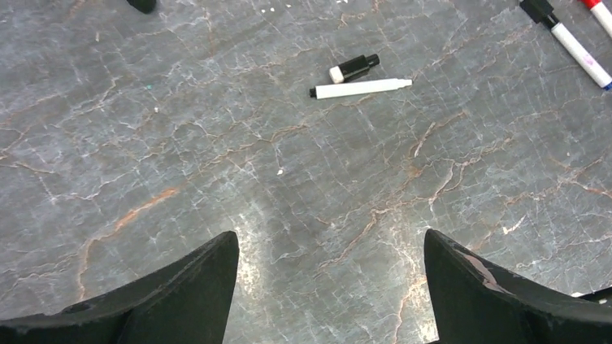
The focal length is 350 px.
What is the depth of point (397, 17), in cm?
29.0
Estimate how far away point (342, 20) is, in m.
0.286
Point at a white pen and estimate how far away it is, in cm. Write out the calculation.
Location: (364, 87)
Opposite edges: (309, 93), (411, 82)
Size in pixels = √((411 - 309)² + (93 - 82)²) = 103 px
True size ≈ 8.2 cm
Distance = focal length · true size / size in pixels = 350 · 8.2 / 103 = 27.9 cm
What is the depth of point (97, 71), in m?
0.266
